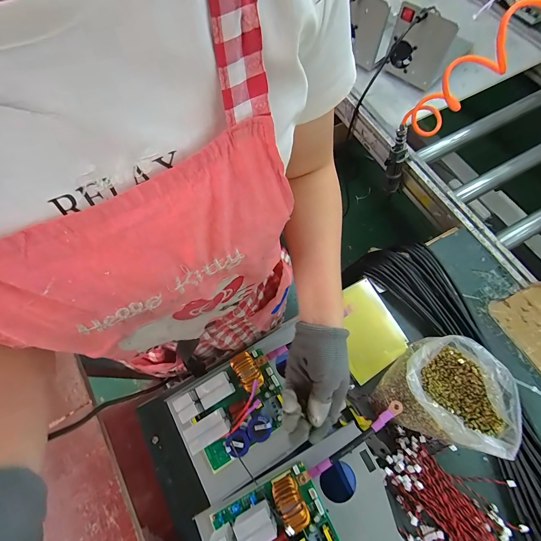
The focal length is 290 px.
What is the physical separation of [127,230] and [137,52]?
0.314ft

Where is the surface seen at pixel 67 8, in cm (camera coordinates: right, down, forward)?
(-8.7, -11.2, 12.5)

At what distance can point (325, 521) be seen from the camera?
404 millimetres

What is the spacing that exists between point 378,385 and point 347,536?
8.82 inches

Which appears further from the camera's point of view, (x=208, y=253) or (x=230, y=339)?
(x=230, y=339)

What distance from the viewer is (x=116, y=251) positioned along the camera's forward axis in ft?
0.623

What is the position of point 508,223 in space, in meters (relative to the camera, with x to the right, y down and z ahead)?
(0.746, -0.147, 0.895)

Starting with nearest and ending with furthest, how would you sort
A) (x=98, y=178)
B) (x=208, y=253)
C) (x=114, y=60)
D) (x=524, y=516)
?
1. (x=114, y=60)
2. (x=98, y=178)
3. (x=208, y=253)
4. (x=524, y=516)

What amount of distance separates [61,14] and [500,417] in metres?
0.635

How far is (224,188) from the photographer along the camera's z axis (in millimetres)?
200

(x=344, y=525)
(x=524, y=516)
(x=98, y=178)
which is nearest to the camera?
(x=98, y=178)

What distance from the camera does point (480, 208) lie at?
949mm

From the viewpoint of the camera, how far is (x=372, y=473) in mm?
436

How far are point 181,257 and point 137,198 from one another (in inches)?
2.02

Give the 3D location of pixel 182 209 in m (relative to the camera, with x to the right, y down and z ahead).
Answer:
(-0.058, -0.040, 0.191)

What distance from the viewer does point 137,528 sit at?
434 mm

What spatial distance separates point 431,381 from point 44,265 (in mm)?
534

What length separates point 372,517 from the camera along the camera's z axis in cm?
40.8

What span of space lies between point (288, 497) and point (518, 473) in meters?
0.406

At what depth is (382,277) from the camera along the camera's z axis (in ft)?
2.041

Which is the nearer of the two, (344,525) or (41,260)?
(41,260)

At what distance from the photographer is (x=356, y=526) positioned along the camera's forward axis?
405 millimetres

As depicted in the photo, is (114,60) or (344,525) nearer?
(114,60)
